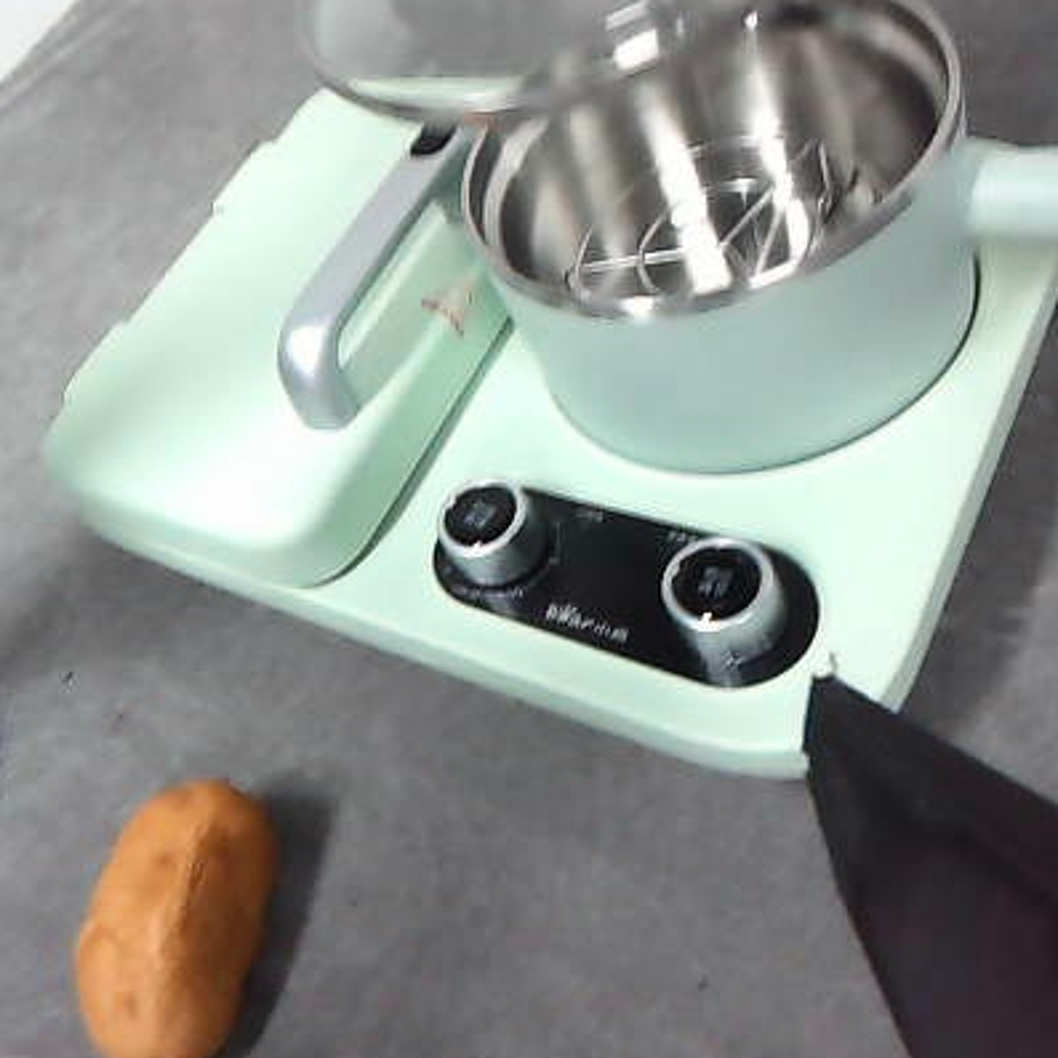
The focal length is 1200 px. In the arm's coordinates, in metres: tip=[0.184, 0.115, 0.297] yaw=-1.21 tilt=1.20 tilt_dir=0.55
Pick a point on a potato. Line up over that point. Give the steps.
Potato: at (169, 944)
Going straight down, the gripper lands: below the image
Gap right in the image ≈ -0.192 m
Gap up in the image ≈ 0.093 m
Image right, in the arm's axes = (cos(yaw), sin(yaw)) = (cos(-1.21), sin(-1.21)) = (0.353, -0.936)
Image up, in the arm's axes = (-sin(yaw), cos(yaw)) = (0.936, 0.353)
Move = gap right × image right + gap up × image up = -0.192 × (0.353, -0.936) + 0.093 × (0.936, 0.353) = (0.019, 0.213) m
New position = tip + move = (0.184, 0.115) + (0.019, 0.213) = (0.203, 0.328) m
Length of the move = √(0.019² + 0.213²) = 0.214 m
Already lined up (within 0.02 m)? 0.214 ≥ 0.02, so no
